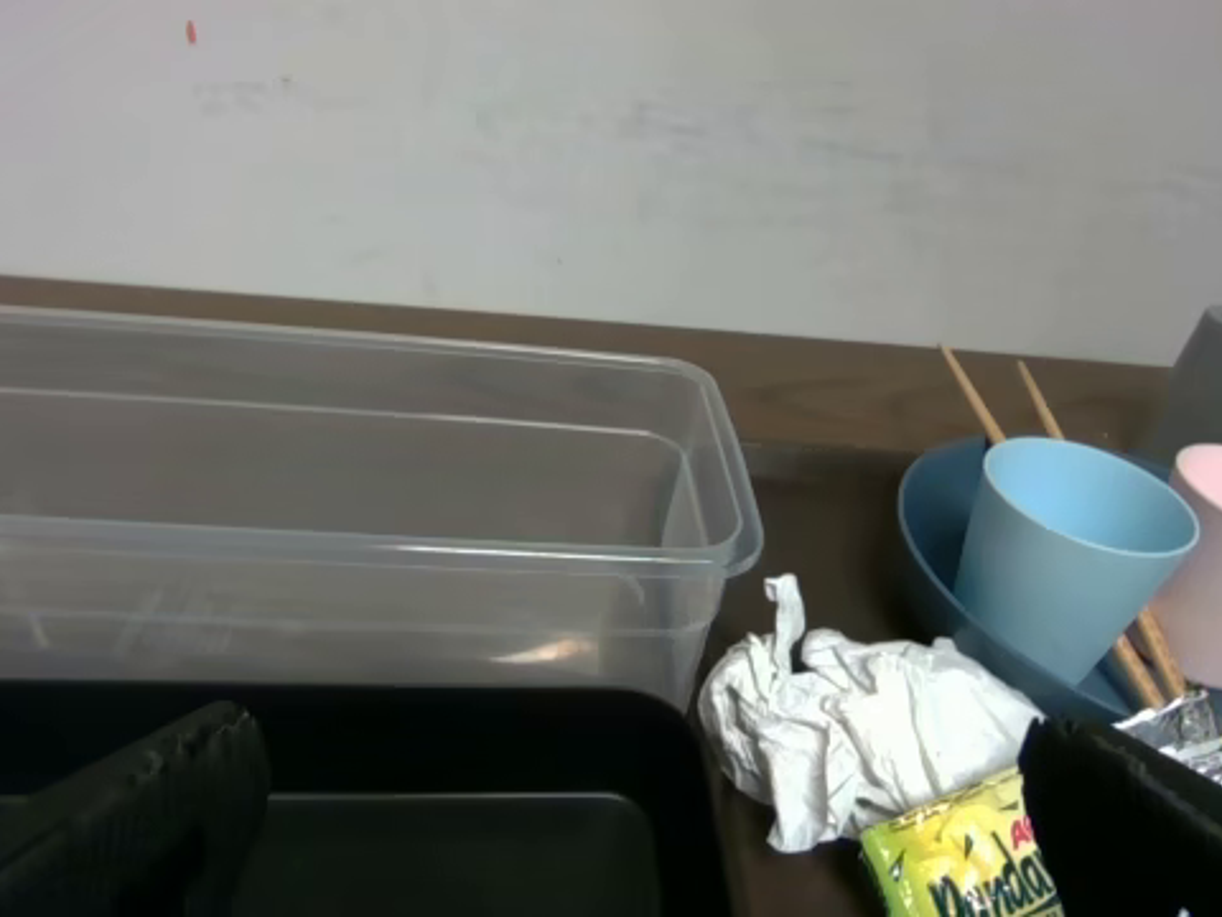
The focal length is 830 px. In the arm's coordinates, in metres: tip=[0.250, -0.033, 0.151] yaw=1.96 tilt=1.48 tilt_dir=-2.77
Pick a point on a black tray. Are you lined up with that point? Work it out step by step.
Black tray: at (472, 801)
Spot straight below the gripper: below the picture
Offset right in the picture ≈ -0.034 m
Offset up in the picture ≈ 0.106 m
Picture right, in the arm's axes = (cos(yaw), sin(yaw)) = (cos(1.96), sin(1.96)) = (-0.379, 0.925)
Picture up, in the arm's axes = (-sin(yaw), cos(yaw)) = (-0.925, -0.379)
Move = offset right × picture right + offset up × picture up = -0.034 × (-0.379, 0.925) + 0.106 × (-0.925, -0.379) = (-0.085, -0.072) m
New position = tip + move = (0.250, -0.033) + (-0.085, -0.072) = (0.165, -0.105) m
Length of the move = √((-0.085)² + (-0.072)²) = 0.111 m
Lined up (within 0.02 m)? 0.111 ≥ 0.02, so no
